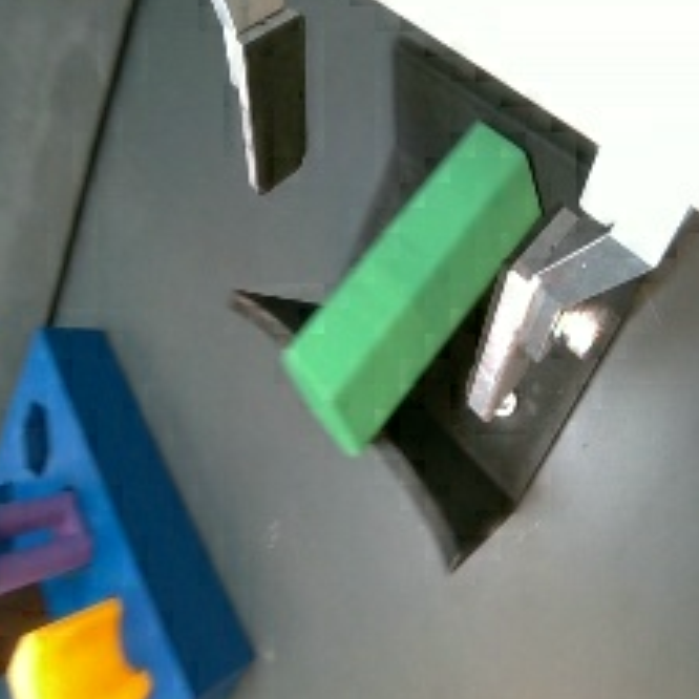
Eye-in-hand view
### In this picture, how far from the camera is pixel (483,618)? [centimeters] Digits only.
22.4

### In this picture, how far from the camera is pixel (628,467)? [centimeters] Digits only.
19.4

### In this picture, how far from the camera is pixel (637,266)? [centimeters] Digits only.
9.5

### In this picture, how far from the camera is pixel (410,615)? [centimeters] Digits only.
24.3

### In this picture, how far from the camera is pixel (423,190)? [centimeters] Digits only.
18.3

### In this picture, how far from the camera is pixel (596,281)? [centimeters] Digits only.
10.1

